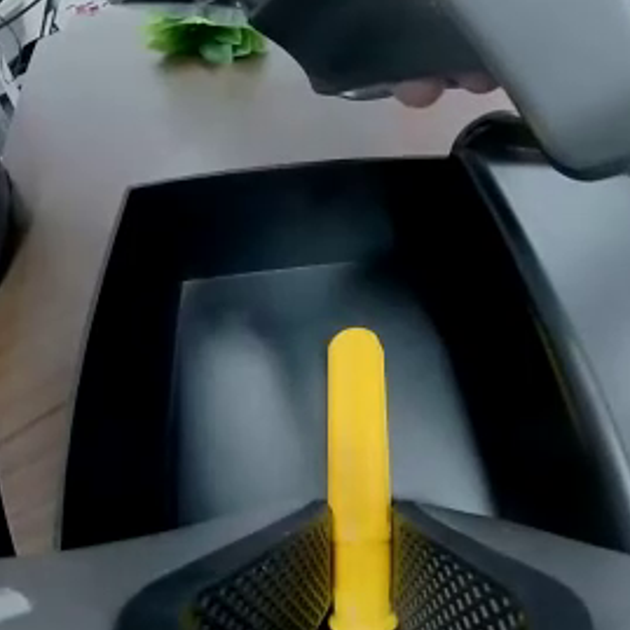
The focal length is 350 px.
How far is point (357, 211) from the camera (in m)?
0.14
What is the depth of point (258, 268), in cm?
15.5
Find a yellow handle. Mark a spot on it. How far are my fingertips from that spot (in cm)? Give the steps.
Where the fingertips would meet: at (344, 499), depth ≈ 10.7 cm
Yellow handle: at (357, 364), depth ≈ 12.6 cm
Forward = object depth - fingertip depth = 12.6 - 10.7 = 1.9 cm
Right of the fingertips ≈ 0.4 cm
Down from the fingertips ≈ -4.2 cm
Total distance = √(forward² + right² + down²) = √(1.9² + 0.4² + (-4.2)²) = 4.6 cm
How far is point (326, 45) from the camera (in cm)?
8.8
